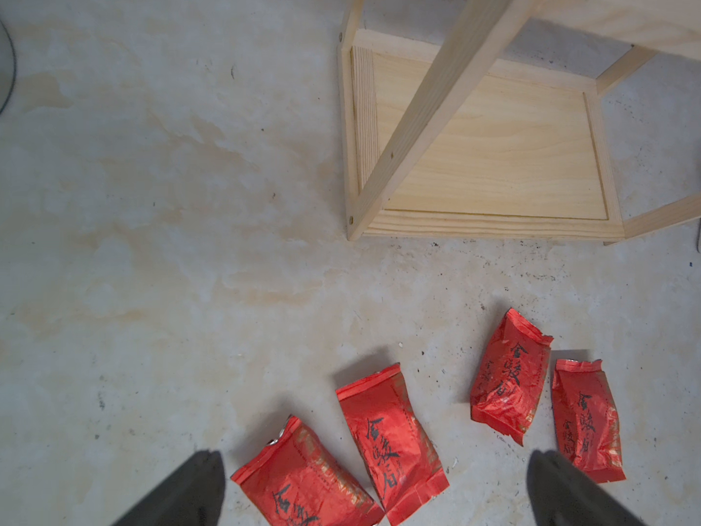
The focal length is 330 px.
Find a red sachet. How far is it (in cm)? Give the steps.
Pixel: (395, 447)
Opposite edges: (363, 458), (425, 432)
Size in the image = √((425 − 363)² + (458 − 432)²) = 67 px
Actual size ≈ 5.1 cm
Depth = focal length × actual size / size in the image = 330 × 5.1 / 67 = 25.1 cm
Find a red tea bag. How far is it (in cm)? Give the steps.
Pixel: (516, 361)
Opposite edges: (494, 428), (530, 323)
Size in the image = √((530 − 494)² + (428 − 323)²) = 111 px
Actual size ≈ 9.3 cm
Depth = focal length × actual size / size in the image = 330 × 9.3 / 111 = 27.6 cm
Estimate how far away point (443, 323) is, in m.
0.296
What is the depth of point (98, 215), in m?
0.233
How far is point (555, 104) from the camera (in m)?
0.358
